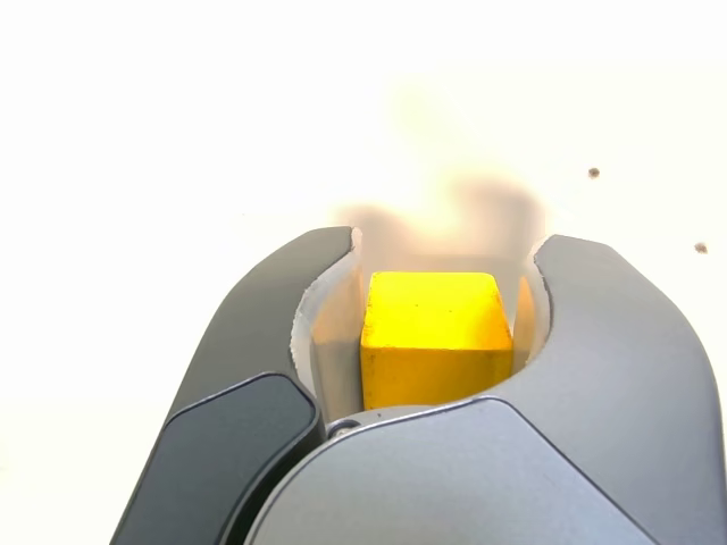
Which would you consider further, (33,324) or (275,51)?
(33,324)

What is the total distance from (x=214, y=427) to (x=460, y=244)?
136 mm

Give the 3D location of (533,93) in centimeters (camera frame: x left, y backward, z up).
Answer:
(-6.0, -15.3, 6.2)

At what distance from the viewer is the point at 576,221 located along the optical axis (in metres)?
0.174

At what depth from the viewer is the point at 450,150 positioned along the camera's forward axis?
0.539 feet

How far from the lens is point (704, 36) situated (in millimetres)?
142

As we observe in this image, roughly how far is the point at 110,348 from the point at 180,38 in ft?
0.500

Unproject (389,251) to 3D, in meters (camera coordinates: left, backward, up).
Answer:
(-0.012, -0.186, 0.009)

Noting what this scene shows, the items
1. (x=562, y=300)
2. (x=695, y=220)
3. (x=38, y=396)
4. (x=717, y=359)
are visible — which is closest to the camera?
(x=562, y=300)

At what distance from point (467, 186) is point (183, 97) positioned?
0.363 ft

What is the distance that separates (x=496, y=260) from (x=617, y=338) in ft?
0.386

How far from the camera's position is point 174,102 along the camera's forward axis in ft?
0.532

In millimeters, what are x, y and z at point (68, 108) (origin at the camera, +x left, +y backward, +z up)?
(110, -166, 62)

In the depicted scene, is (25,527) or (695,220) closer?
(695,220)

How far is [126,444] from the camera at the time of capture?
0.258m

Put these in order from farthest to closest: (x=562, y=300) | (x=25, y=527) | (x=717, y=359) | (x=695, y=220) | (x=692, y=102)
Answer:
1. (x=25, y=527)
2. (x=717, y=359)
3. (x=695, y=220)
4. (x=692, y=102)
5. (x=562, y=300)

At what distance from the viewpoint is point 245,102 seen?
16.1 centimetres

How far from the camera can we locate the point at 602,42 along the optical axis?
144 mm

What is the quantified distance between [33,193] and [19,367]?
107 millimetres

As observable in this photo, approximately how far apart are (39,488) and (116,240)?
0.207m

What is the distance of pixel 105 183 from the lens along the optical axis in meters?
0.179

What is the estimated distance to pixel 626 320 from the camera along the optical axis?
0.072 m

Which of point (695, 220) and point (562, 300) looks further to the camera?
point (695, 220)
